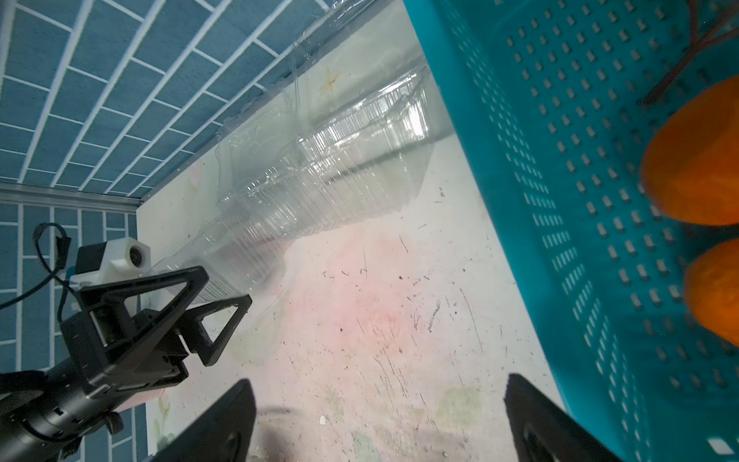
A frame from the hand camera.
Measured at the fingertips, my distance to the fruit at (681, 177) is 17 centimetres.
